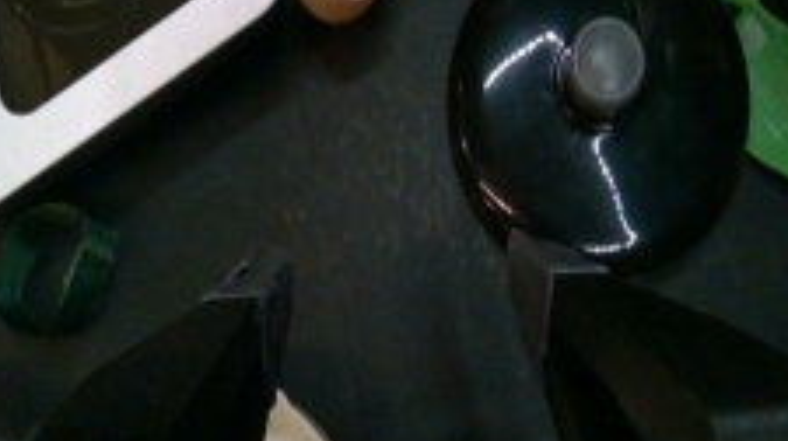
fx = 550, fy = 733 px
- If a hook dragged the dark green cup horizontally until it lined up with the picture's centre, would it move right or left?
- Right.
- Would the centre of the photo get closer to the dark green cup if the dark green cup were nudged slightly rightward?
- Yes.
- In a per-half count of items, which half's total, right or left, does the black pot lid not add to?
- Left.
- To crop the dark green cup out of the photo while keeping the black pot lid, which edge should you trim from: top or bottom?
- Bottom.
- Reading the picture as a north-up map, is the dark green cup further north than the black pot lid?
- No.
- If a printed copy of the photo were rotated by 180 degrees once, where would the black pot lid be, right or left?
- Left.
